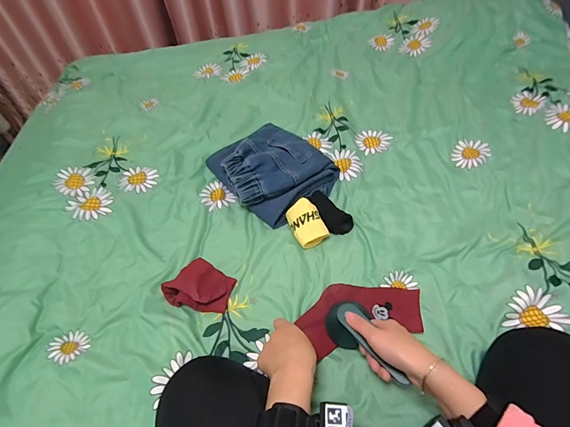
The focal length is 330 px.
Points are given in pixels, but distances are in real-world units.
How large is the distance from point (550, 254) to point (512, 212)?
0.102m

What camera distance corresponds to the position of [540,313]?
552mm

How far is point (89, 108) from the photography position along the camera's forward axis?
3.172 feet

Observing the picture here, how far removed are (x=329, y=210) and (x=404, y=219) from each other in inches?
6.00

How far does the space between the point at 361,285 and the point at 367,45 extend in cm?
86.5

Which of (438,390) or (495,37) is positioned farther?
(495,37)

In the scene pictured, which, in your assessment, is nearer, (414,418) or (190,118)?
(414,418)

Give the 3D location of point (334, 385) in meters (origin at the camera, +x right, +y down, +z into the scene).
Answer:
(0.072, 0.253, 0.489)

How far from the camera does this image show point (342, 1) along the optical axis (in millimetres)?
1598

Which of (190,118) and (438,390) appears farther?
(190,118)

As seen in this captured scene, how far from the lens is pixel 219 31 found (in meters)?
1.585

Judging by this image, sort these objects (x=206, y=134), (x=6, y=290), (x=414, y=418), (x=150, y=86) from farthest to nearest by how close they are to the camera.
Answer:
(x=150, y=86) > (x=206, y=134) > (x=6, y=290) > (x=414, y=418)

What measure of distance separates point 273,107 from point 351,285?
21.77 inches

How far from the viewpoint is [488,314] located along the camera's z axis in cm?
55.6

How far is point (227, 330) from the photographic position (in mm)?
548

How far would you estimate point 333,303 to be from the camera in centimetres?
57.8

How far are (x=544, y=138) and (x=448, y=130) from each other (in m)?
0.211

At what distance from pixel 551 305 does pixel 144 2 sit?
172.7 cm

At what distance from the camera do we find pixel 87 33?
1.492m

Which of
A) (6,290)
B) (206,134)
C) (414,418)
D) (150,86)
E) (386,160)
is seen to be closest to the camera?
(414,418)

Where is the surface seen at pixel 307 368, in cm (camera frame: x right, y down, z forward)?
(2.6, 18.8, 40.2)

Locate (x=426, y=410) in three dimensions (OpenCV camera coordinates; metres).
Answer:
(0.199, 0.278, 0.471)

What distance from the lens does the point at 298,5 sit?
5.220 ft
